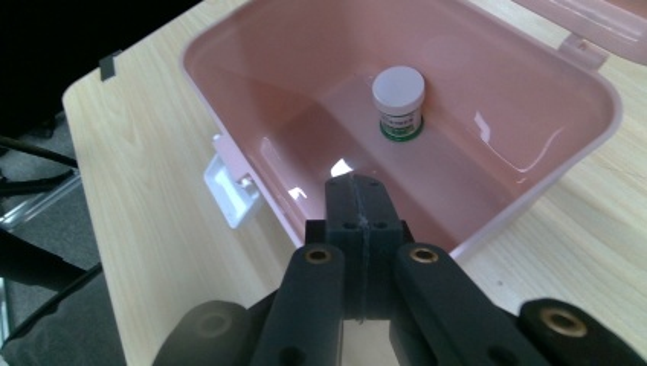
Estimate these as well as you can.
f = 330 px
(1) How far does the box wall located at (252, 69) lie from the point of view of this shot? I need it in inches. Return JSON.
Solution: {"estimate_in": 11.0}
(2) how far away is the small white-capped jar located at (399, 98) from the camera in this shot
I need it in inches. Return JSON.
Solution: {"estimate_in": 9.9}
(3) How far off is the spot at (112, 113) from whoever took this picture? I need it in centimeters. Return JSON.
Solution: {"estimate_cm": 41.6}
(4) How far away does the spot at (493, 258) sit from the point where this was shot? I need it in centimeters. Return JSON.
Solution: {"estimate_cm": 24.4}
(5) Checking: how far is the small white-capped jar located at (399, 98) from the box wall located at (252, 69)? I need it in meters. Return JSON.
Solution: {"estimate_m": 0.125}
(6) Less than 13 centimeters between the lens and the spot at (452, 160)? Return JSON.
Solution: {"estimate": false}
